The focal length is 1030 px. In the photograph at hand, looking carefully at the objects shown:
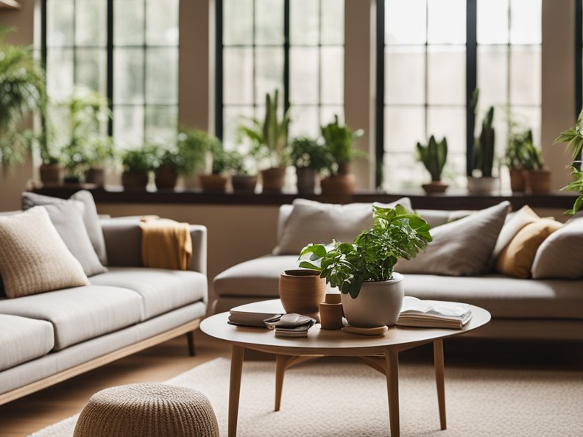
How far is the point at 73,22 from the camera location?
7.79m

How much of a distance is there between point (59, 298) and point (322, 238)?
79.8 inches

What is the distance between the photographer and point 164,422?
3.14 metres

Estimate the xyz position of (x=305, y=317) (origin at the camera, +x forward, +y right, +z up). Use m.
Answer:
(3.82, 0.05, -0.37)

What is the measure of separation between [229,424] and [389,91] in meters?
4.16

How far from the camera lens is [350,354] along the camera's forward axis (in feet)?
11.5

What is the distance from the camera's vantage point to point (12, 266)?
4748mm

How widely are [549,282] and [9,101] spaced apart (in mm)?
3714

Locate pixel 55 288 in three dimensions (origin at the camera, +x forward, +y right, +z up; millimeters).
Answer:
(4906, -1136, -335)

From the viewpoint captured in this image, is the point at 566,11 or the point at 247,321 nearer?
the point at 247,321

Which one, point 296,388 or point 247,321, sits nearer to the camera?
point 247,321

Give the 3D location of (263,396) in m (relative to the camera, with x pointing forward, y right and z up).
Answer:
(4.66, -0.13, -0.81)

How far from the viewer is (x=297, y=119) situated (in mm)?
7573

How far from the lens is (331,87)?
751 cm

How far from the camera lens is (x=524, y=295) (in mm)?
5277

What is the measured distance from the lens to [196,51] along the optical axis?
748 cm

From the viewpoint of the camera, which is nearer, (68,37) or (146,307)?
(146,307)

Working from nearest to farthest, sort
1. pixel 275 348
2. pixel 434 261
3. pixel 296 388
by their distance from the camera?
pixel 275 348, pixel 296 388, pixel 434 261

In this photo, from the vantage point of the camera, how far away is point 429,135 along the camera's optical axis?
7.40 metres

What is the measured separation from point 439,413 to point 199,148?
11.3ft

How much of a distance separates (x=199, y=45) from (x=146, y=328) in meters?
3.02

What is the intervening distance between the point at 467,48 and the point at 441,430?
156 inches

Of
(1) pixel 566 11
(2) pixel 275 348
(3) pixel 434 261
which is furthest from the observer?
(1) pixel 566 11
